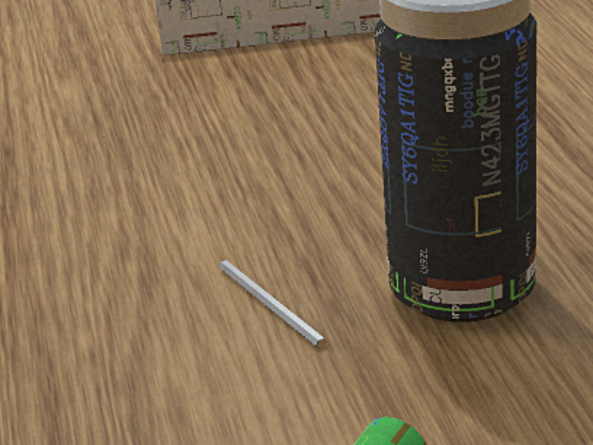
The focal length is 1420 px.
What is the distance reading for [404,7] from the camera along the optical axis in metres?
0.544

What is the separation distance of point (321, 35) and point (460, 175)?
34.5 centimetres

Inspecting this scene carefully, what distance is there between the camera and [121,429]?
564 mm

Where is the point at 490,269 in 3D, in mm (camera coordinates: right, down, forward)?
(81, 20, 591)

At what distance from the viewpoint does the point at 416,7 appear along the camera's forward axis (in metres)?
0.541

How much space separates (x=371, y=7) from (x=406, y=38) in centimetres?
34.1

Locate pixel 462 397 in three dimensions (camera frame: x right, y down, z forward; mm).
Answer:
(66, 70, 564)

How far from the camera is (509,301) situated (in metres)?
0.603

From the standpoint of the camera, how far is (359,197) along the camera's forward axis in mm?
713

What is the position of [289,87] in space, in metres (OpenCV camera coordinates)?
(-0.004, -0.079, 0.834)

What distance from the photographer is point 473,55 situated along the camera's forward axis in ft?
1.778

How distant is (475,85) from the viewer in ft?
1.797

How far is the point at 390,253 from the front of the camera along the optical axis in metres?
0.614

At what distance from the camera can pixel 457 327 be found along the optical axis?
1.990ft
